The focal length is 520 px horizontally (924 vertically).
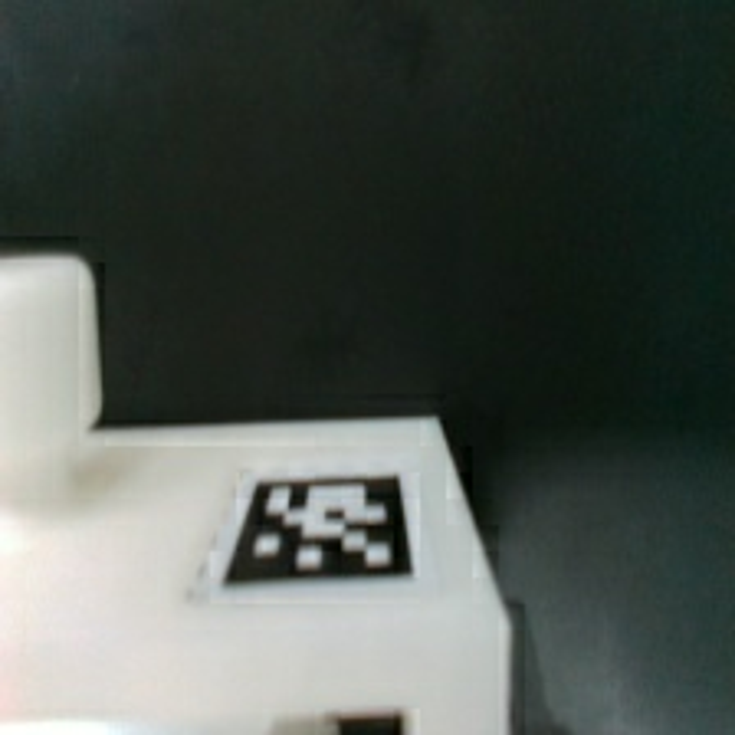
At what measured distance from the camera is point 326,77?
3.23 inches

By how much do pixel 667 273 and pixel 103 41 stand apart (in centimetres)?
9.3

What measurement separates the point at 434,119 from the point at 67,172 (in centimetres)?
6.0

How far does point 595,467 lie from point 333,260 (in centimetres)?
4.9

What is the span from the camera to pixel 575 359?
0.087 metres

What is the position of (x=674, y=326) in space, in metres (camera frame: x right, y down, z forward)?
(0.050, -0.003, 0.086)

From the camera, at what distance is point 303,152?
8.4cm

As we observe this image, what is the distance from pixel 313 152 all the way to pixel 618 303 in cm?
5.2

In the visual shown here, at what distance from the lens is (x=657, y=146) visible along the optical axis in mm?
82

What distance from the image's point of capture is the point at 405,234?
0.278 feet

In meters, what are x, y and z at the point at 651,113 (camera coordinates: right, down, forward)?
(0.044, -0.022, 0.082)

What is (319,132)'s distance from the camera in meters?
0.083

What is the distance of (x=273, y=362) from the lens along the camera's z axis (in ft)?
0.289

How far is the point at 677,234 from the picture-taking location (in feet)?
0.275

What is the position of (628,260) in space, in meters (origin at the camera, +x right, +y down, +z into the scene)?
(0.042, -0.009, 0.085)

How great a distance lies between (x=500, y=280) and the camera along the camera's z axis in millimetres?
85

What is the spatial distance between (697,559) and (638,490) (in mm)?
13
